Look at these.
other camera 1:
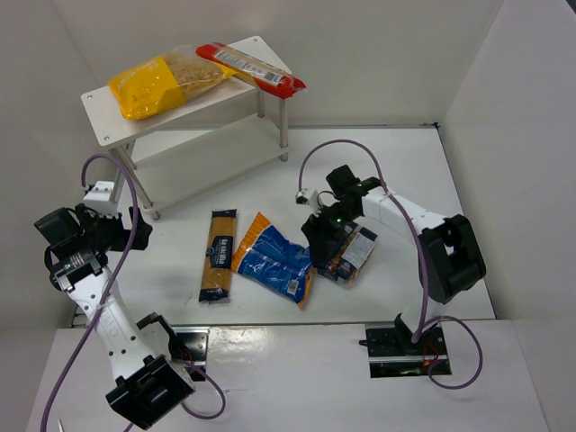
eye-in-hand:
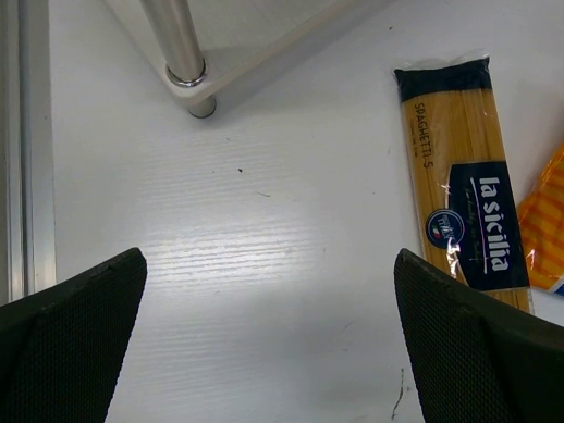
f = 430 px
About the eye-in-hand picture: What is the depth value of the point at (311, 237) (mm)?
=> 356 millimetres
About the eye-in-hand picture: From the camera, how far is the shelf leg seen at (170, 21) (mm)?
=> 236 millimetres
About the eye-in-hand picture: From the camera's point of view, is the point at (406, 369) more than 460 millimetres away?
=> No
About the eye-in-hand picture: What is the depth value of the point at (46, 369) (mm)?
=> 93 millimetres
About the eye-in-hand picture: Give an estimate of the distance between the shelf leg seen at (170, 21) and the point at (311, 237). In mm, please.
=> 195 millimetres
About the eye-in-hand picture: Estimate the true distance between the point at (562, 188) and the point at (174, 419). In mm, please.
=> 344 millimetres
